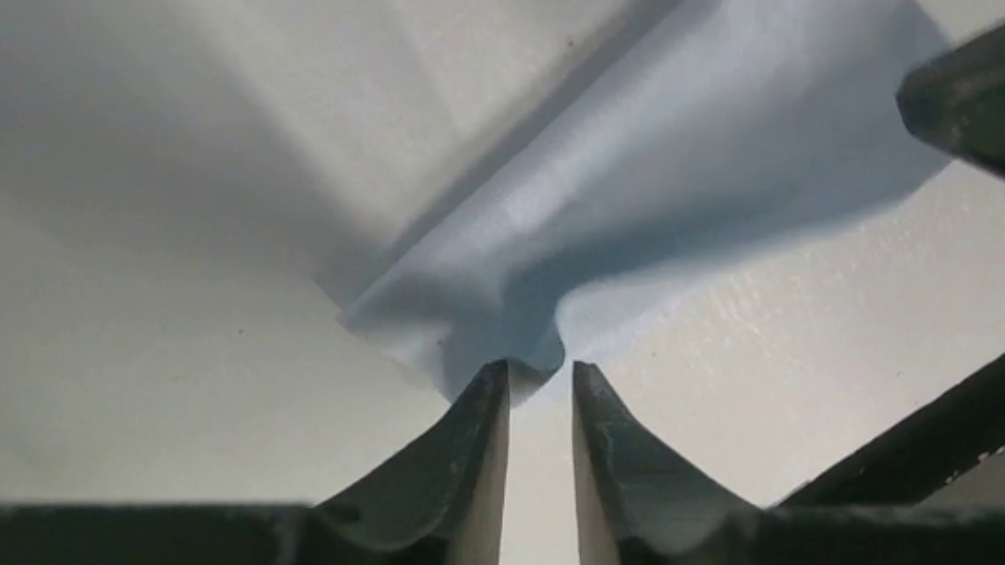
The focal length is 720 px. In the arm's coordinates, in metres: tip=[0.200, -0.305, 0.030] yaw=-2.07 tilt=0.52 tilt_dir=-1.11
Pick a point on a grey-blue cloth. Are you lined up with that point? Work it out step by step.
Grey-blue cloth: at (741, 131)
Going straight down, the gripper lands at: (513, 324)
Gap right in the picture ~ 0.055 m
Gap up in the picture ~ 0.040 m
Picture right, in the arm's axes = (cos(yaw), sin(yaw)) = (cos(-2.07), sin(-2.07)) = (-0.479, -0.878)
Picture up, in the arm's axes = (-sin(yaw), cos(yaw)) = (0.878, -0.479)
Move = gap right * picture right + gap up * picture up = 0.055 * (-0.479, -0.878) + 0.040 * (0.878, -0.479) = (0.009, -0.067) m
New position = tip + move = (0.200, -0.305) + (0.009, -0.067) = (0.209, -0.372) m
Distance to move = sqrt(0.009**2 + (-0.067)**2) = 0.068 m
Lined up (within 0.02 m)? 0.068 >= 0.02, so no
